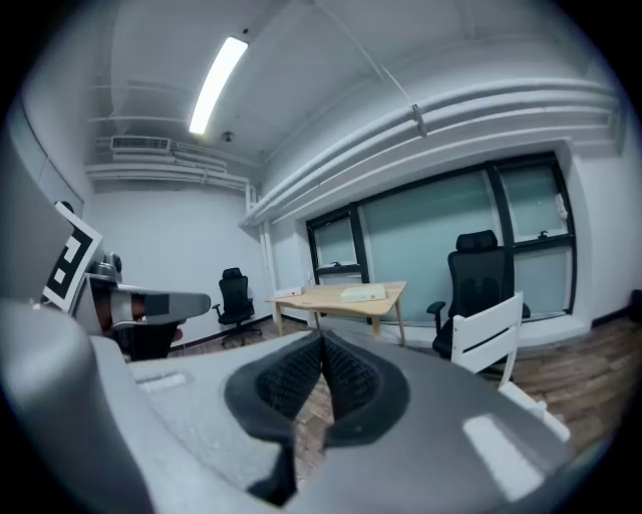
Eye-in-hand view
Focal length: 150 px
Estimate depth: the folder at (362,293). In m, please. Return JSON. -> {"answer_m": 1.06}
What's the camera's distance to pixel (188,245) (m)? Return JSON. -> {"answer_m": 2.07}
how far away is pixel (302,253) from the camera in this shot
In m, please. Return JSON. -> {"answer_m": 2.50}
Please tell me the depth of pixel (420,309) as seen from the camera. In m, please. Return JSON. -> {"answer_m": 1.62}
